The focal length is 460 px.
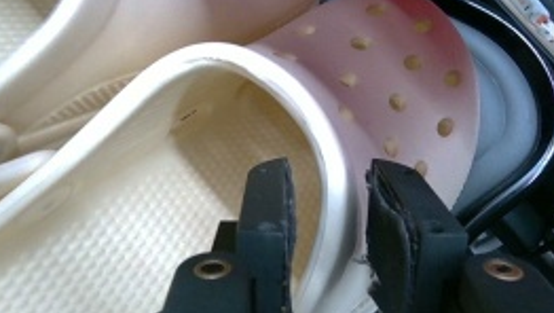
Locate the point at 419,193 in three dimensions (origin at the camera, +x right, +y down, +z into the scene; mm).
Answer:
(27, 7, 87)

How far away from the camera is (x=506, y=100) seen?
26.7cm

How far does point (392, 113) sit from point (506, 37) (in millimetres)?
162

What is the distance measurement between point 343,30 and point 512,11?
1.005m

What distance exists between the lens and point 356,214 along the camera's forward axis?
98mm

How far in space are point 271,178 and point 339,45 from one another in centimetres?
8.3

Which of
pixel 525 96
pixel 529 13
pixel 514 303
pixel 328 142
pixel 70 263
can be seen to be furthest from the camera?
pixel 529 13

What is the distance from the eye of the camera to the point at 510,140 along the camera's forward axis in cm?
25.7

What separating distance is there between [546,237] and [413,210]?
133.8 centimetres

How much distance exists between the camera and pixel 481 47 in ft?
0.892

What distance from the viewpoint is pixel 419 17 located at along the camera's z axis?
6.94 inches

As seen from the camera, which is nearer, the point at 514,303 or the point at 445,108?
the point at 514,303

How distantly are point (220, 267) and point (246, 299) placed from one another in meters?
0.010

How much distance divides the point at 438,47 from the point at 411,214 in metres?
0.114

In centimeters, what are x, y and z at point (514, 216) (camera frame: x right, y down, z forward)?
(63.7, 16.1, 120.5)

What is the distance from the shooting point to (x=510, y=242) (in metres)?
1.190

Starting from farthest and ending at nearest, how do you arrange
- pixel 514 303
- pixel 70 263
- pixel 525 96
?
pixel 525 96 → pixel 70 263 → pixel 514 303

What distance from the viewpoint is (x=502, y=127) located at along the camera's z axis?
25.9 centimetres

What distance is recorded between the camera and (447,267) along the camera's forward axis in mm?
72

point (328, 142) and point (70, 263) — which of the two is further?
point (70, 263)

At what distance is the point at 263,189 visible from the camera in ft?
0.304

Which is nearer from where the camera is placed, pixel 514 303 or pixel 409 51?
pixel 514 303

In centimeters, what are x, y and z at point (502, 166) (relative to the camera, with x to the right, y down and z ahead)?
(12.4, 0.5, 24.9)
